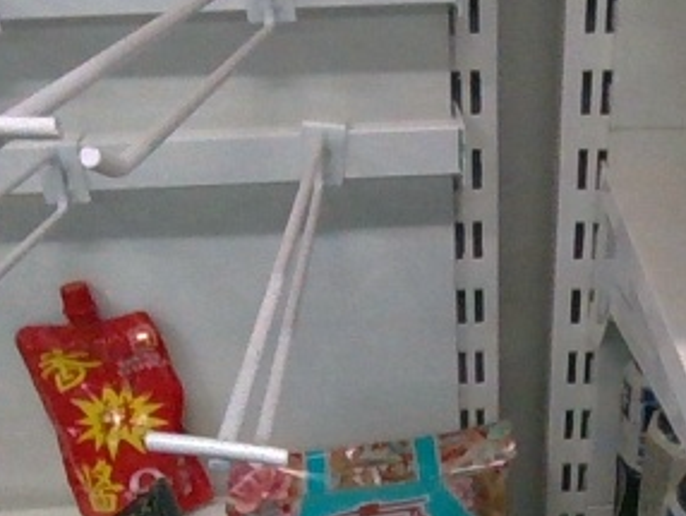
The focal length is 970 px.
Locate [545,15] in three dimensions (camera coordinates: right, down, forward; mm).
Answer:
(120, -143, 567)

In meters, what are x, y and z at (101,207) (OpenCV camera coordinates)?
(-0.140, -0.029, 0.602)

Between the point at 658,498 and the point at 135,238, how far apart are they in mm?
352

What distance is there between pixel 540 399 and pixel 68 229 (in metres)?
0.34

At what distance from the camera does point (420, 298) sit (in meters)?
0.64

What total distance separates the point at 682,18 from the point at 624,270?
0.16 metres

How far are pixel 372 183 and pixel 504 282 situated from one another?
12.0cm

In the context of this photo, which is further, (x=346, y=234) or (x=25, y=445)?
(x=25, y=445)

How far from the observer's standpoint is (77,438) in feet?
2.19

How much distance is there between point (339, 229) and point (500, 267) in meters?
0.11

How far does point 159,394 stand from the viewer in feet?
2.16

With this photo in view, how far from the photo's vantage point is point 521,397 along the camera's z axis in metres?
0.69

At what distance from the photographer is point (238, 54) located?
0.51 m

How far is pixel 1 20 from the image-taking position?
0.54 meters

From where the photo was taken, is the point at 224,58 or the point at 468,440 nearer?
the point at 224,58

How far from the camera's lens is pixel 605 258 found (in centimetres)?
57.1

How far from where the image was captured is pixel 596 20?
551 millimetres

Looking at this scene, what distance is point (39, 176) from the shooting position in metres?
0.56

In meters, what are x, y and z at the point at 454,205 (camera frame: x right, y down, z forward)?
(0.071, -0.033, 0.614)

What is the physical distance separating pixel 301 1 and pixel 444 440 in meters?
0.32

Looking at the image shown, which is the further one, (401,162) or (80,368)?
(80,368)
